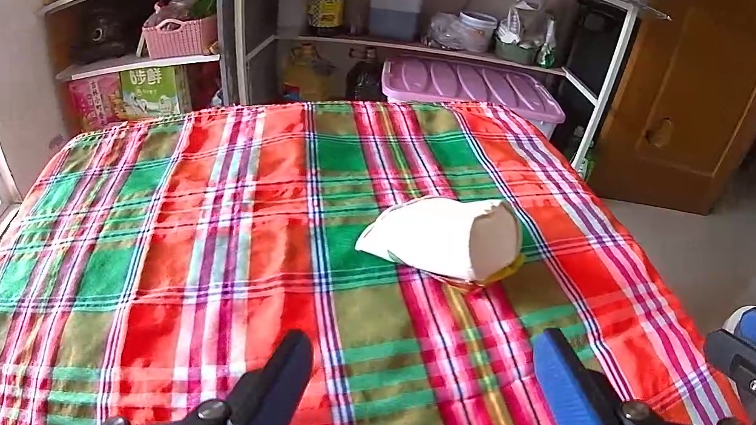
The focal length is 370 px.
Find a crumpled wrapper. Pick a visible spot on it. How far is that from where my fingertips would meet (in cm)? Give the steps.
Where the fingertips would meet: at (421, 333), depth ≈ 13.1 cm
Crumpled wrapper: at (448, 238), depth ≈ 18.7 cm
Ahead = object depth - fingertip depth = 18.7 - 13.1 = 5.6 cm
Right of the fingertips ≈ 1.4 cm
Down from the fingertips ≈ -3.3 cm
Distance = √(ahead² + right² + down²) = √(5.6² + 1.4² + (-3.3)²) = 6.6 cm
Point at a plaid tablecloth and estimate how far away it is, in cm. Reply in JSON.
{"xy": [197, 244], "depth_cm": 22.2}
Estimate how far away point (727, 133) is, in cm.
107.9
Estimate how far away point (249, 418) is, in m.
0.07
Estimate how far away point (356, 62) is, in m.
1.15
